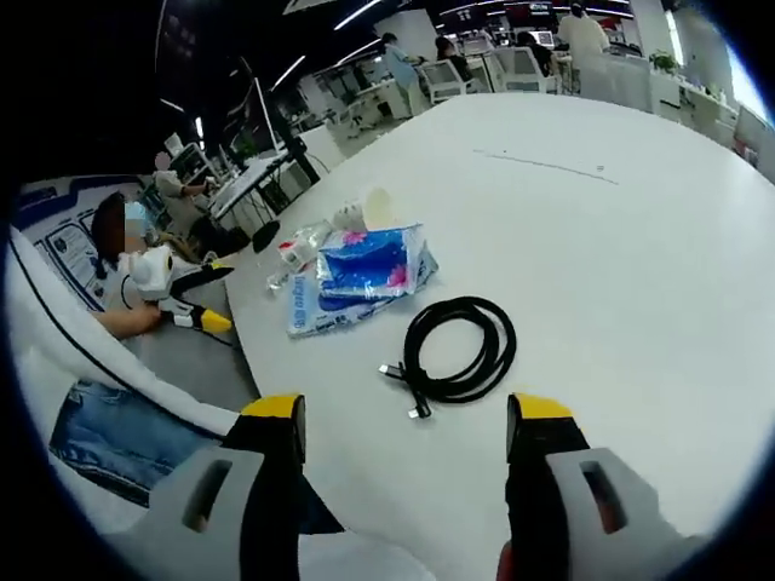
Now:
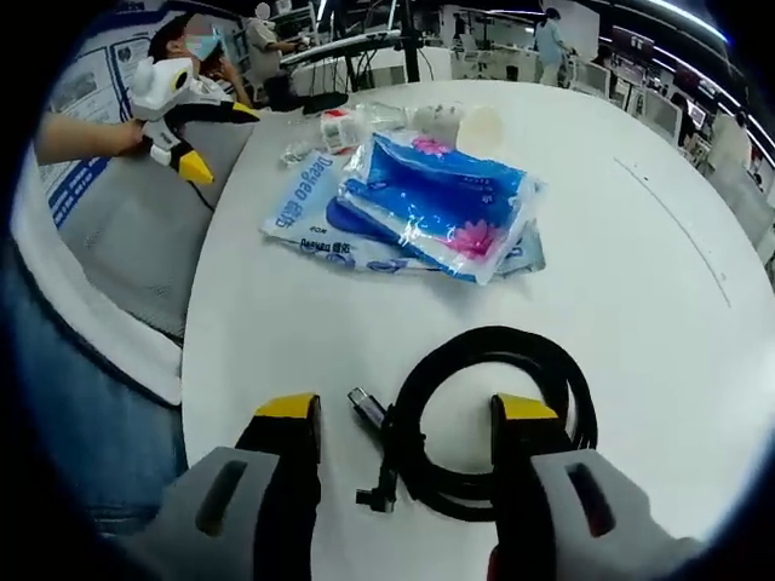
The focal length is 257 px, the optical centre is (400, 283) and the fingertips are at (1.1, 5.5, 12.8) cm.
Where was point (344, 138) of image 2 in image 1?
[301, 258]
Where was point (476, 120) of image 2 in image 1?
[370, 200]
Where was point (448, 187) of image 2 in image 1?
[374, 258]
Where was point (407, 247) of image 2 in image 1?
[371, 298]
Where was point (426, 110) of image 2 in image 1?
[339, 215]
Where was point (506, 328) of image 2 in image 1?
[443, 301]
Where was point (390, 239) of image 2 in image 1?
[361, 299]
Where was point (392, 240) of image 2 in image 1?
[362, 299]
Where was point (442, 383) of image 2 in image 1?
[422, 343]
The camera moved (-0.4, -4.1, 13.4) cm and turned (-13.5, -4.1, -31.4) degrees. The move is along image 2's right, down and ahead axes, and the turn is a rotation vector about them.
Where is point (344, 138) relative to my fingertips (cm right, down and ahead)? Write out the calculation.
Same point in image 1: (301, 258)
Lens distortion: too large to triangulate
Depth by eye ≈ 25.0 cm
Right of the camera ≈ -6.3 cm
Down from the camera ≈ -16.2 cm
Offset = (right, down, depth) − fingertips = (-6.3, -16.2, 25.0) − (1.1, 5.5, 12.8) = (-7.4, -21.7, 12.2) cm
Between the fingers? no
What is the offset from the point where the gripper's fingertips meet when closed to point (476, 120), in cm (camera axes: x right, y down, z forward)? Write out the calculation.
Same point in image 1: (370, 200)
Lens distortion: too large to triangulate
Depth by eye ≈ 19.6 cm
Right of the camera ≈ 7.1 cm
Down from the camera ≈ -15.2 cm
Offset = (right, down, depth) − fingertips = (7.1, -15.2, 19.6) − (1.1, 5.5, 12.8) = (6.0, -20.7, 6.8) cm
Between the fingers? no
